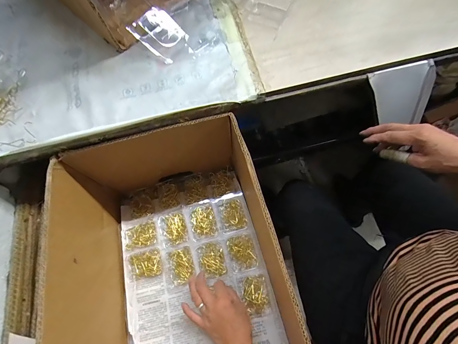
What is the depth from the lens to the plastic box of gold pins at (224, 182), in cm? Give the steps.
Edge pixels: (210, 192), (238, 183)
True span across the view ≈ 7.1 cm
Span in pixels = √((238 − 210)² + (192 − 183)²) = 29 px
Focal length ≈ 240 px
Distance = focal length × true span ÷ span in pixels = 240 × 7.1 ÷ 29 = 58.8 cm
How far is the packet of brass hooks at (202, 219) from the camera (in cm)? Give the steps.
Edge pixels: (199, 205), (207, 237)
True span across the view ≈ 7.5 cm
Span in pixels = √((207 − 199)² + (237 − 205)²) = 33 px
Distance = focal length × true span ÷ span in pixels = 240 × 7.5 ÷ 33 = 54.5 cm
